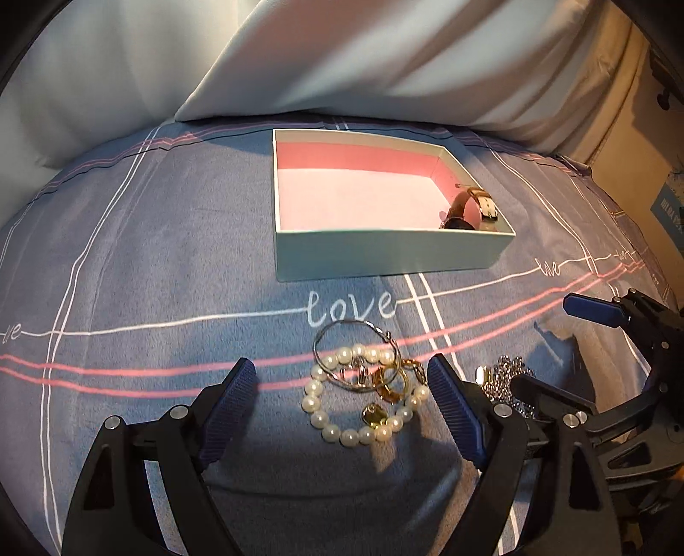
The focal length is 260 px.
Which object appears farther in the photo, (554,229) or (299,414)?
(554,229)

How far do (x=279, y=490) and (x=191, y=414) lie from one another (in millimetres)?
68

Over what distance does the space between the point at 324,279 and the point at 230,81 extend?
0.271 metres

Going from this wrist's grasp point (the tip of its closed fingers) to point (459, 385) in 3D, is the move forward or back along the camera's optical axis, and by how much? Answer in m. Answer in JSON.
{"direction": "back", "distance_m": 0.042}

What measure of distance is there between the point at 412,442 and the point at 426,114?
44.0cm

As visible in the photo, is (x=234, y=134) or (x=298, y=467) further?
(x=234, y=134)

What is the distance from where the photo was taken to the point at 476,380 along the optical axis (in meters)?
0.156

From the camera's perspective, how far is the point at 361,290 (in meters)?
0.184

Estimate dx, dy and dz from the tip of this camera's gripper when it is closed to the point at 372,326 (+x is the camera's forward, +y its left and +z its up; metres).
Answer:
(0.038, -0.020, 0.009)

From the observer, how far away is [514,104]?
33.1cm

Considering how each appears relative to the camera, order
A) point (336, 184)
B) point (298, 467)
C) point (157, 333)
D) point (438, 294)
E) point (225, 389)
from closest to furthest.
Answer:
point (225, 389) < point (298, 467) < point (157, 333) < point (438, 294) < point (336, 184)

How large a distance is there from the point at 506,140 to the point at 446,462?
0.661m

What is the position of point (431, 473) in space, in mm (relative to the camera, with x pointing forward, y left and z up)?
(114, -50, -105)

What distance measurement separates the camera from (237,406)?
0.093 meters

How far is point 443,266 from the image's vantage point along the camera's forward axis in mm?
205

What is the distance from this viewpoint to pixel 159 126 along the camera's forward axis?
0.999ft

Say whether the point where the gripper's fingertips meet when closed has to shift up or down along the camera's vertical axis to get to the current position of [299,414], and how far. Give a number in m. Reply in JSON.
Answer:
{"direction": "down", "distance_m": 0.033}

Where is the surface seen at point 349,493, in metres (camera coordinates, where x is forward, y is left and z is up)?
(0.103, -0.004, -0.104)

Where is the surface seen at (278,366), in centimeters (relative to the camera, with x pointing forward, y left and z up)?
(14.2, 3.6, -4.5)

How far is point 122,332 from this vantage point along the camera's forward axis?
0.435ft

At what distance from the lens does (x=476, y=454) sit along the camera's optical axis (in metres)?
0.060

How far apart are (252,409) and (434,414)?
0.348ft

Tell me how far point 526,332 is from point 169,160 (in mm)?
438

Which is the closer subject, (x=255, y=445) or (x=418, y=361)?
(x=255, y=445)

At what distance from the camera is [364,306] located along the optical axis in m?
0.177

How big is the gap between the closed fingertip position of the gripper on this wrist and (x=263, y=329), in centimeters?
5.3

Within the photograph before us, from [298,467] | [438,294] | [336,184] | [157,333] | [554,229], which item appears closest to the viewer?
[298,467]
